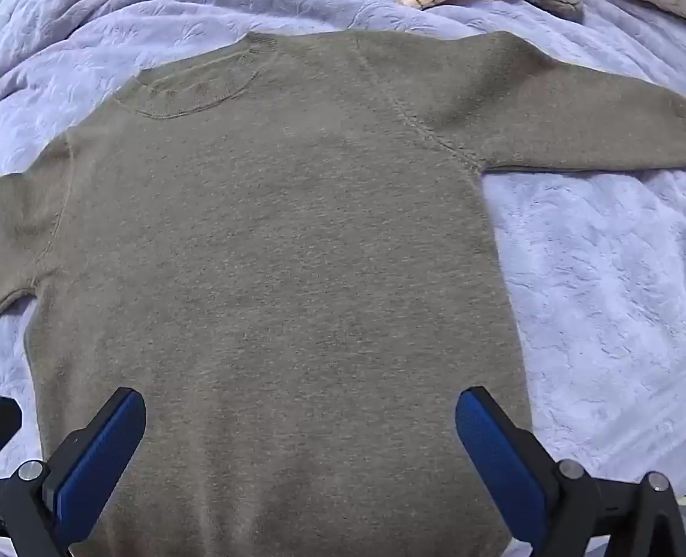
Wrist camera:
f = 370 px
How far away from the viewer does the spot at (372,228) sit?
It's about 25.7 centimetres away.
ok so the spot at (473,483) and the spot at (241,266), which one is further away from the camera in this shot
The spot at (241,266) is more distant.
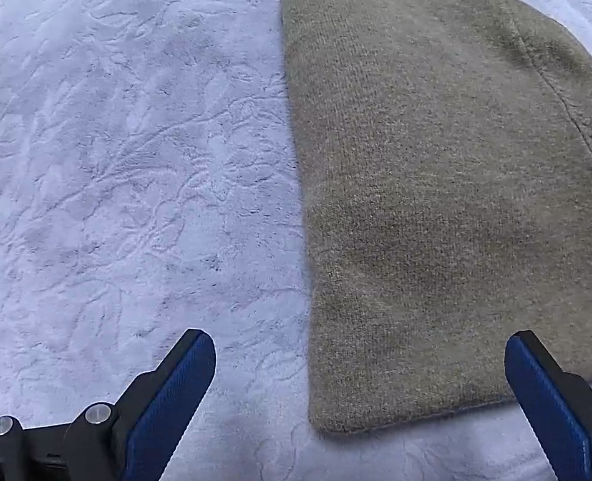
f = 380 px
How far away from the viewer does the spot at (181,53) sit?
It's about 22.7 centimetres away.
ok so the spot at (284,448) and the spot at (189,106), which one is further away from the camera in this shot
The spot at (189,106) is more distant.
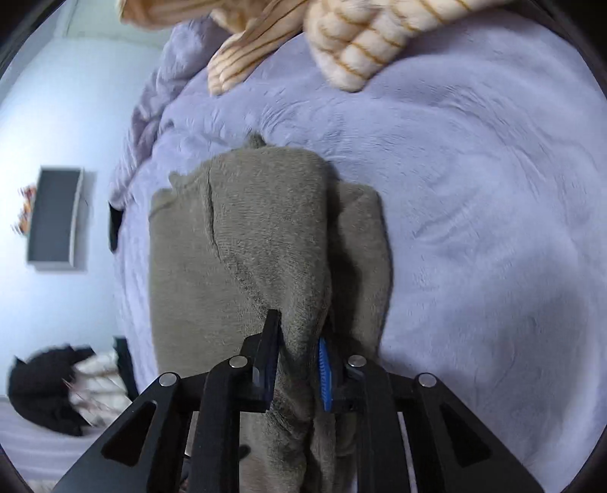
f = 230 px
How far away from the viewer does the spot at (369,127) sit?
It's about 8.9 centimetres away.
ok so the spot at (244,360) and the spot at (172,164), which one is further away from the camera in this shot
The spot at (172,164) is more distant.
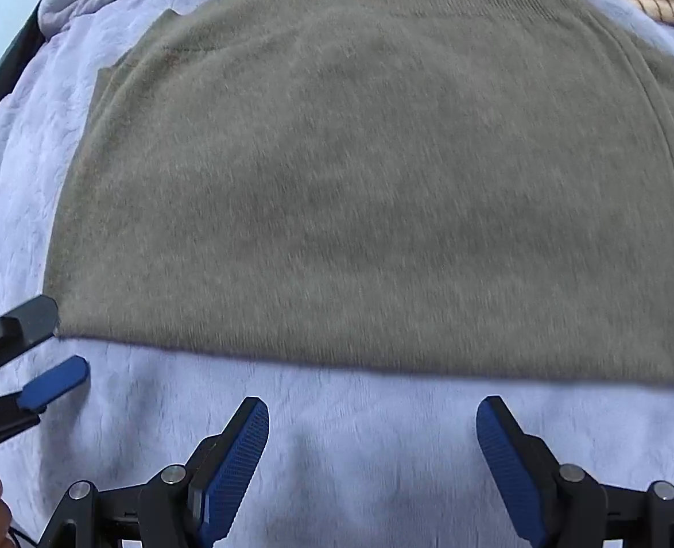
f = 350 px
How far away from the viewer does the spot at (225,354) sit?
It's about 16.0 centimetres away.
